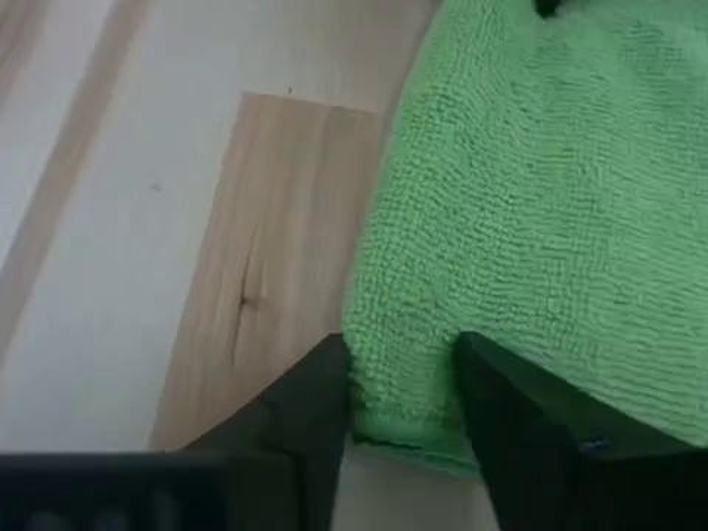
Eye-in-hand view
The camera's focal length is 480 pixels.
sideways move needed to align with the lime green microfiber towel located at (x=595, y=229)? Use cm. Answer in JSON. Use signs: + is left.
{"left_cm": -4.6}
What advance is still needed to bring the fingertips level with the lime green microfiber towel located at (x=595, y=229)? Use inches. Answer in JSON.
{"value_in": 0.5}
